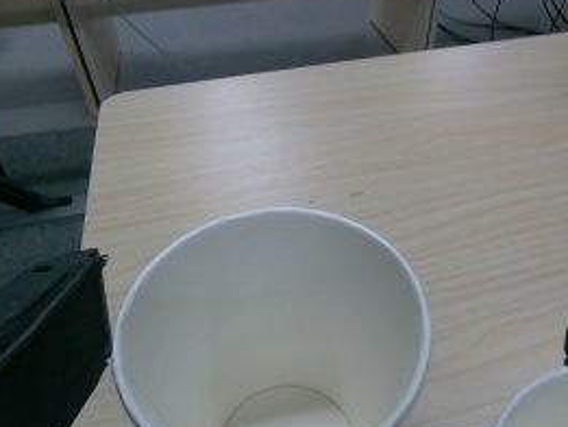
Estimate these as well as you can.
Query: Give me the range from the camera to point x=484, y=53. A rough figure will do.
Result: Roughly 49 cm from the viewpoint.
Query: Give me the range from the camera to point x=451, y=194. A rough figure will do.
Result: Roughly 33 cm from the viewpoint.
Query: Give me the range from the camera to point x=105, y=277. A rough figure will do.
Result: Roughly 28 cm from the viewpoint.
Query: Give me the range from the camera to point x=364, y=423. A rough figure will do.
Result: Roughly 19 cm from the viewpoint.
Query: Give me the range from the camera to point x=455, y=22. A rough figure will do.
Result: Roughly 193 cm from the viewpoint.
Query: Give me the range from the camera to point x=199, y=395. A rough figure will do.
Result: Roughly 19 cm from the viewpoint.
